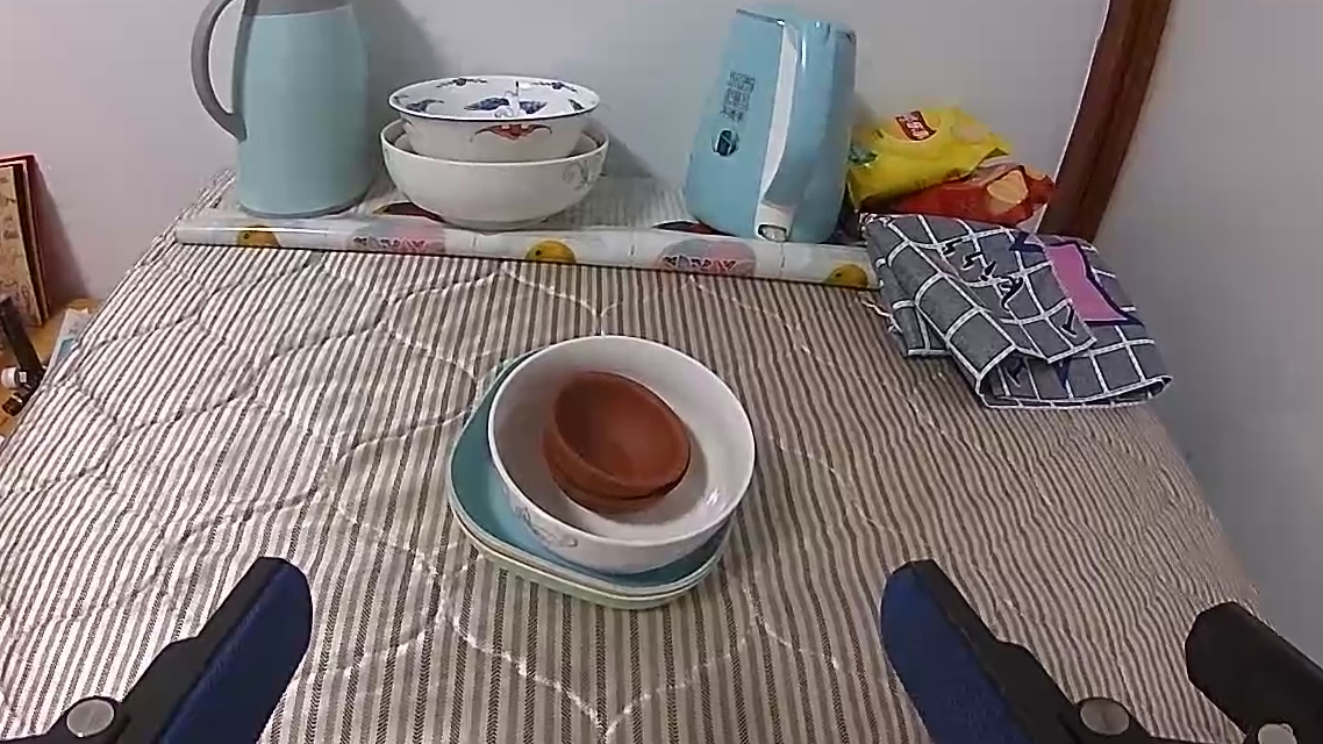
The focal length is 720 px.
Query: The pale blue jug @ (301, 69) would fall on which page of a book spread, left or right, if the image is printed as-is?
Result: left
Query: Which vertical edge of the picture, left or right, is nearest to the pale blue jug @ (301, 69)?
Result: left
